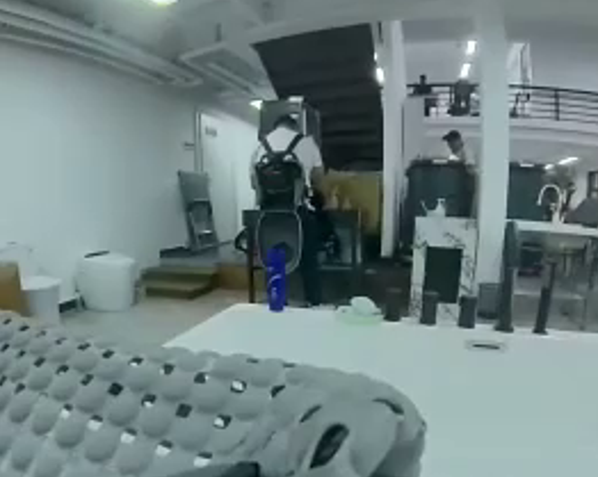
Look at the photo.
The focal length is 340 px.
Relative to the camera, is the point at (172, 92) nearer than the point at (85, 158)? Write 1 for yes and 0 for no. Answer: 0
Relative to the camera, is the point at (126, 186) nearer than the point at (37, 65)? Write 1 for yes and 0 for no. Answer: 0
Relative to the camera, is the point at (256, 281) nearer than the point at (270, 211)? Write 1 for yes and 0 for no. Answer: 0
Estimate, in the real 3D scene, the distance from the point at (85, 158) to the point at (270, 211). Answer: 2.29 m
Report the depth value at the point at (110, 158). Answer: It's 3.62 m away.
how far away is the point at (37, 65) from the point at (110, 158) Answer: It's about 1.24 m.
